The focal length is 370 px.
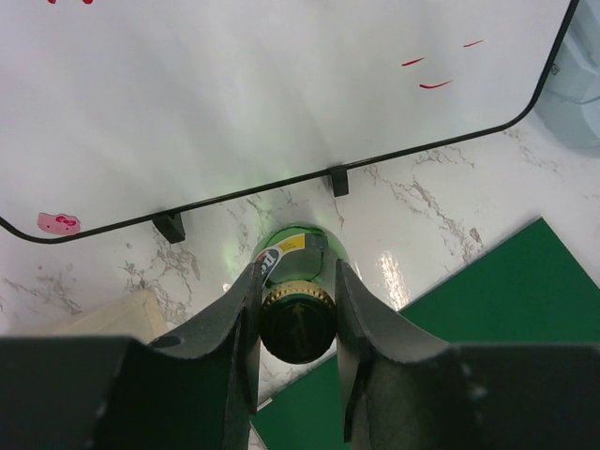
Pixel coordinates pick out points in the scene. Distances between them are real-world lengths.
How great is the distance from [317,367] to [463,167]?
221mm

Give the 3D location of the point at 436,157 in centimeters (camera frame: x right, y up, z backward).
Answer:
(11.6, 6.1, -32.6)

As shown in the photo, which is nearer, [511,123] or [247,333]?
[247,333]

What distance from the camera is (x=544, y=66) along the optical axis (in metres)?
0.26

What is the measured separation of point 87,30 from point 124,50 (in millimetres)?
18

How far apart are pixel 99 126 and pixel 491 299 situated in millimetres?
331

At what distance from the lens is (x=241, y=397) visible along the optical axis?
2.86 inches

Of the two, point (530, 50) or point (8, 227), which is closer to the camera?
point (530, 50)

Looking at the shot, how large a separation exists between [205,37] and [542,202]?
0.31 metres

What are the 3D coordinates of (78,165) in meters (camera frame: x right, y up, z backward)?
(-0.153, 0.041, -0.245)

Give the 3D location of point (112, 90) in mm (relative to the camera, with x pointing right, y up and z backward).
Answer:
(-112, 79, -212)

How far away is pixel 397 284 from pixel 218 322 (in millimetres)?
264

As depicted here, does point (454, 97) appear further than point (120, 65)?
Yes

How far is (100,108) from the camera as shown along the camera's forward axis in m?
0.22

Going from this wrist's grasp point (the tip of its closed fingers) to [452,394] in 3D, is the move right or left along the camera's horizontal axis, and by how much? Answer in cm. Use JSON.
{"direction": "right", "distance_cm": 1.6}

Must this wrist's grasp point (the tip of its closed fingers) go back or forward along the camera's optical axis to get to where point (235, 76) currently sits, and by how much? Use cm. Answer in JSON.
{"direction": "forward", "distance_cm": 7.2}

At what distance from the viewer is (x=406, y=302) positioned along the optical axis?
12.96 inches

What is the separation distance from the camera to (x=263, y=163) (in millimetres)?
279

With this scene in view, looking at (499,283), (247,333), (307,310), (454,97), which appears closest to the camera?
(247,333)

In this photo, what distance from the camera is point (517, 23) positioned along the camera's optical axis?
232mm

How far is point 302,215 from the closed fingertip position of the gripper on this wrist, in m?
0.18

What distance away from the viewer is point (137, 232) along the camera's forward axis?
320mm

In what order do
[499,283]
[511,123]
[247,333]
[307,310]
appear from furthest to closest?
[499,283] > [511,123] > [307,310] > [247,333]

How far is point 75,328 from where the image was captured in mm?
241

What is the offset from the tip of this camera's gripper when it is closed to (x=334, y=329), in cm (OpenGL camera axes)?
(1.1, -1.5, 2.9)

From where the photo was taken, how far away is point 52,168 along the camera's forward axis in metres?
0.24
